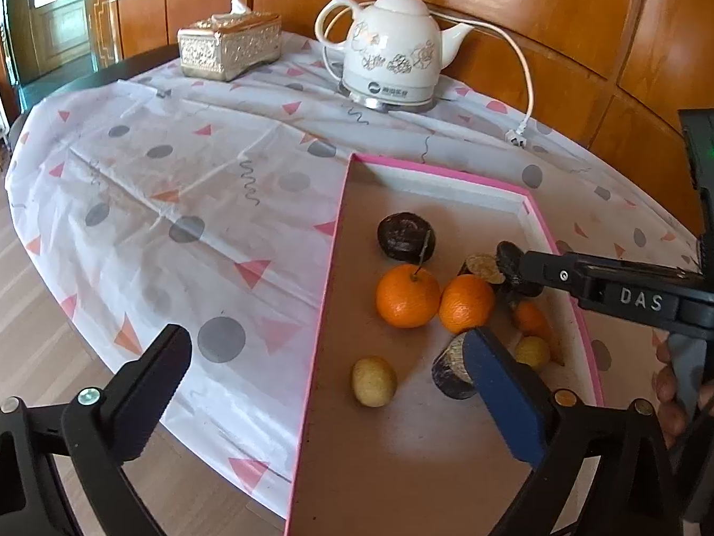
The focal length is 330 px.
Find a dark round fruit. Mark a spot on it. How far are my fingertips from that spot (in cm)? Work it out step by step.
Where the fingertips would meet: pixel (325, 315), depth ≈ 13.1 cm
Dark round fruit: pixel (401, 235), depth ≈ 22.9 cm
Ahead = object depth − fingertip depth = 22.9 − 13.1 = 9.8 cm
Right of the fingertips ≈ 5.4 cm
Down from the fingertips ≈ -3.1 cm
Straight-line distance = √(ahead² + right² + down²) = √(9.8² + 5.4² + (-3.1)²) = 11.6 cm
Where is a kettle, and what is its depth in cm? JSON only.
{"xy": [395, 49], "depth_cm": 38.5}
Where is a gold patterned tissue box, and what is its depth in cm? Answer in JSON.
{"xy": [221, 46], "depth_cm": 44.4}
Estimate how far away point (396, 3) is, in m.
0.371
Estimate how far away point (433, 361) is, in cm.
18.5
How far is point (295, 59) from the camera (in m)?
0.572
